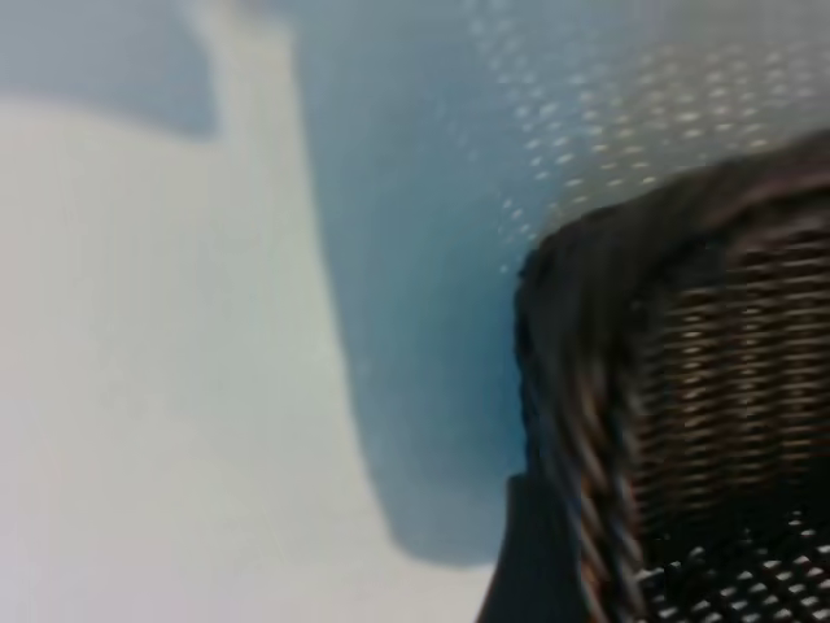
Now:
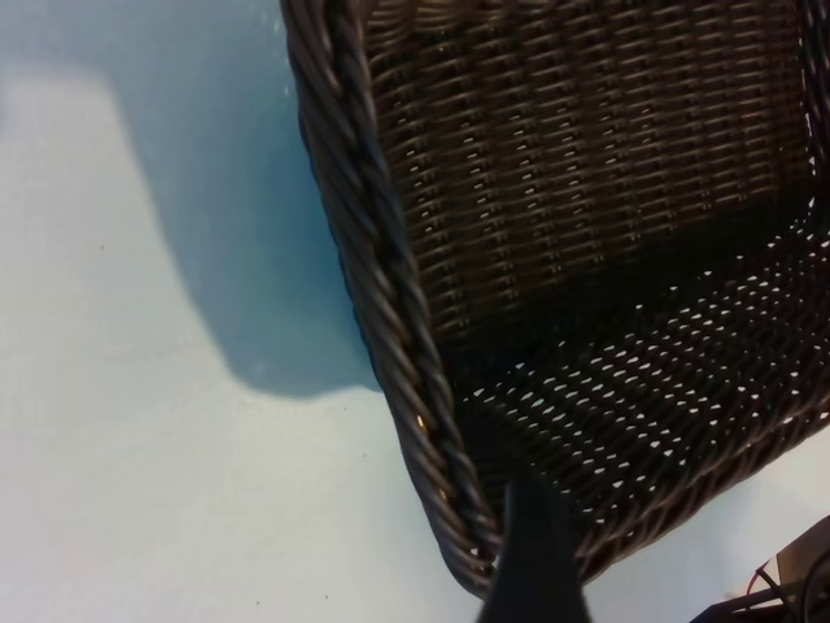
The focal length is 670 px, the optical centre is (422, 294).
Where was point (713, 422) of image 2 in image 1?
out of view
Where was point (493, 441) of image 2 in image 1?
out of view
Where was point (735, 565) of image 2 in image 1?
out of view
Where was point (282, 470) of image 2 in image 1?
out of view
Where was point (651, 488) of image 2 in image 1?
out of view
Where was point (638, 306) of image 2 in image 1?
out of view
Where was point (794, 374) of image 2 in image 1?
out of view
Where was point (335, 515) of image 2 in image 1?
out of view
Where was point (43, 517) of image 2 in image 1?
out of view
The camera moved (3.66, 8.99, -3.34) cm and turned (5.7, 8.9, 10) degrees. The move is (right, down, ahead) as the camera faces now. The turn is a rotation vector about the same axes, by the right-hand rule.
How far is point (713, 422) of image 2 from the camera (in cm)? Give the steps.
Same point in image 1: out of view, so can't triangulate
Depth by eye ≈ 21.3 cm
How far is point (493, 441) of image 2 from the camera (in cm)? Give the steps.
Same point in image 1: out of view, so can't triangulate
Depth by eye ≈ 21.8 cm
